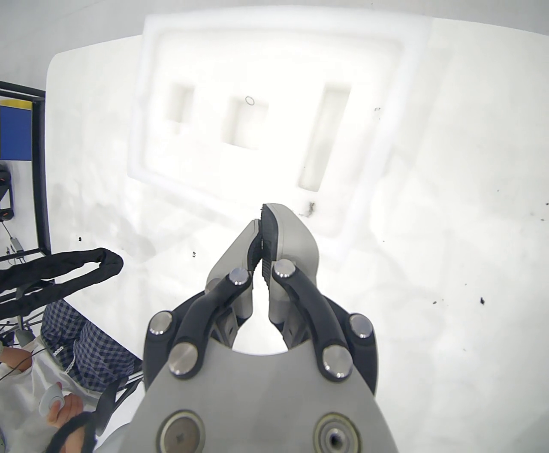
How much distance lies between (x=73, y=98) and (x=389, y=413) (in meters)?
0.745

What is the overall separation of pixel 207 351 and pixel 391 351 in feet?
0.863

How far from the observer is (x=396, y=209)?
0.667 feet

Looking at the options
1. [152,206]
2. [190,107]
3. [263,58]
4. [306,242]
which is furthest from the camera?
[152,206]

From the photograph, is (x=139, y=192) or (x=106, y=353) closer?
(x=139, y=192)

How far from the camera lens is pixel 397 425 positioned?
0.781 feet

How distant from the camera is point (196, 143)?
25.0 cm

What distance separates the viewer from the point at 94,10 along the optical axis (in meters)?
1.132

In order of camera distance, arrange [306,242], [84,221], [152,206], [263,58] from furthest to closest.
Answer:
[84,221] > [152,206] > [263,58] > [306,242]

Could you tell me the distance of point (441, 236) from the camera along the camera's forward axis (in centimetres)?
19.1

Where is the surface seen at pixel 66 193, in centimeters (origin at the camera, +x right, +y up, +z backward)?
(-45.0, 5.4, -43.5)

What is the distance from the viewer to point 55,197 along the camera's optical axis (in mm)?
459

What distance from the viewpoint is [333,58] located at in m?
0.180

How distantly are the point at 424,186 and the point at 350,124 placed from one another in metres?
0.095

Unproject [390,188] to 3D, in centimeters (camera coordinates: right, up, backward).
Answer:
(12.4, 2.9, -20.2)

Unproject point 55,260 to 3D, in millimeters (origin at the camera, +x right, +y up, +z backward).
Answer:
(-308, -62, -279)

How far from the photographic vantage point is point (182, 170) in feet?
0.861

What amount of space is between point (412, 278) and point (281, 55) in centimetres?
26.5

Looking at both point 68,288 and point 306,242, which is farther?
point 68,288

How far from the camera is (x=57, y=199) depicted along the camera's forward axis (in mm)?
456

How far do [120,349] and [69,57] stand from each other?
0.764m

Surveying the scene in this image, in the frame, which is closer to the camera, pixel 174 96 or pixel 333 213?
pixel 333 213

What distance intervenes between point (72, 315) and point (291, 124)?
92.2cm
